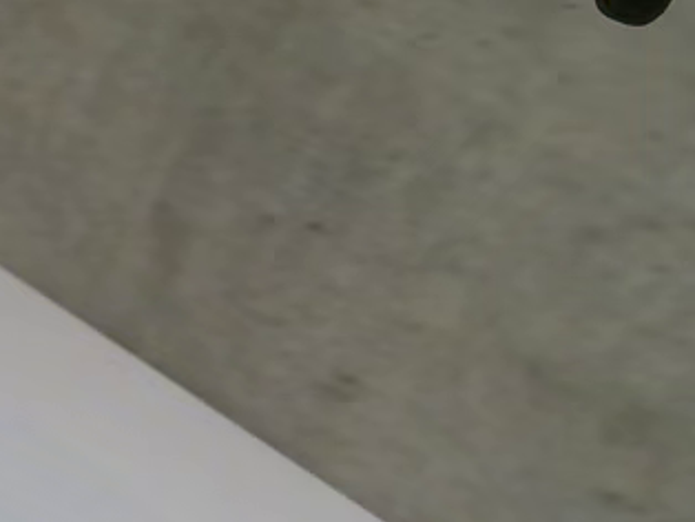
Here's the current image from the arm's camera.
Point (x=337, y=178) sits 25.6 in from the camera.
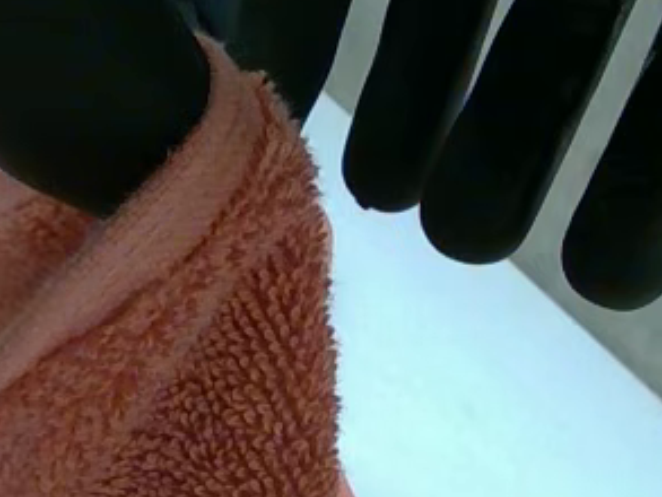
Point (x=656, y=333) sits 28.4 in from the camera.
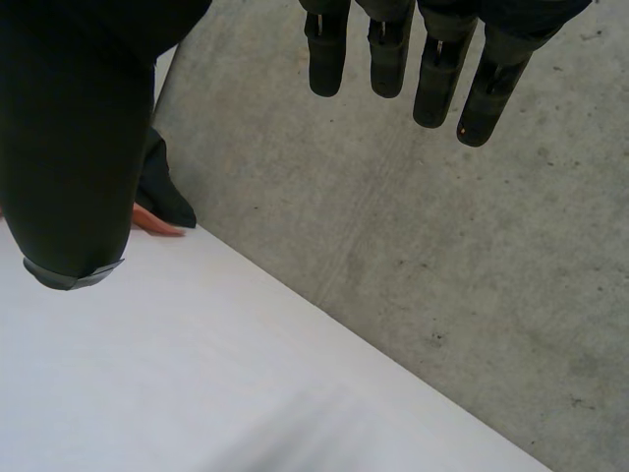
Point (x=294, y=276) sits 29.5 in from the camera.
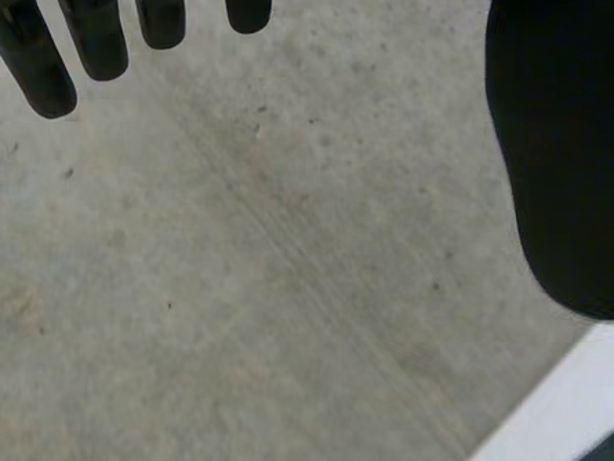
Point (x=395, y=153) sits 24.8 in from the camera.
